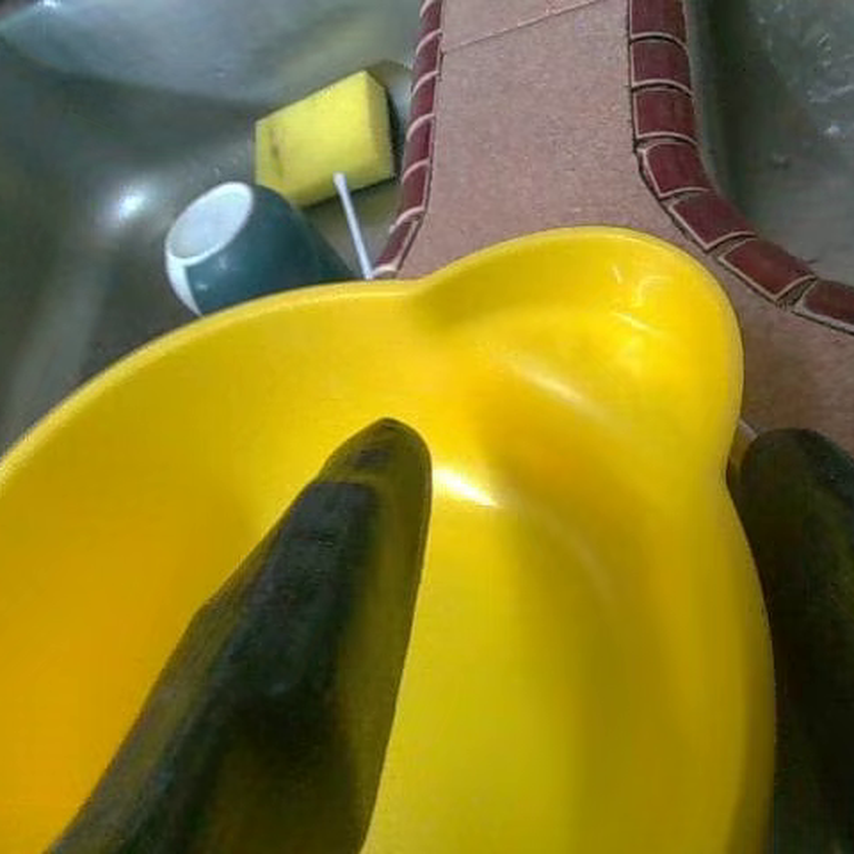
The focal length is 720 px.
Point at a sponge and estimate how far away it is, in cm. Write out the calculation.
Location: (333, 132)
Edges: (254, 165), (389, 120)
Apparent size = sqrt((389 - 254)^2 + (165 - 120)^2) = 142 px
True size: about 9.8 cm
Depth = focal length * true size / apparent size = 720 * 9.8 / 142 = 49.7 cm
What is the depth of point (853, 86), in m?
0.311
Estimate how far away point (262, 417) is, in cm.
13.3
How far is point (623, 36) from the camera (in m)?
0.208
